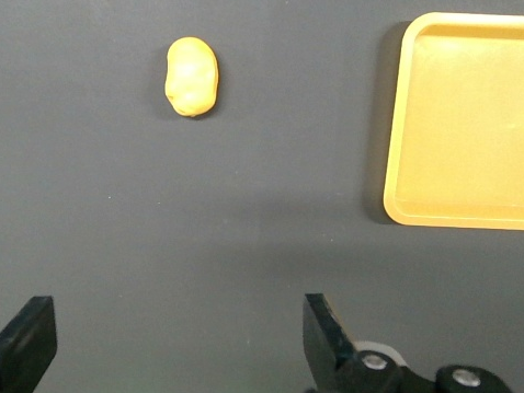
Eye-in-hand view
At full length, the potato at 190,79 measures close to 9.5cm.
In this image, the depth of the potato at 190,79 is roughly 51.0cm.
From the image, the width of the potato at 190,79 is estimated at 6.4cm.
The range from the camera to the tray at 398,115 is 53.0cm.
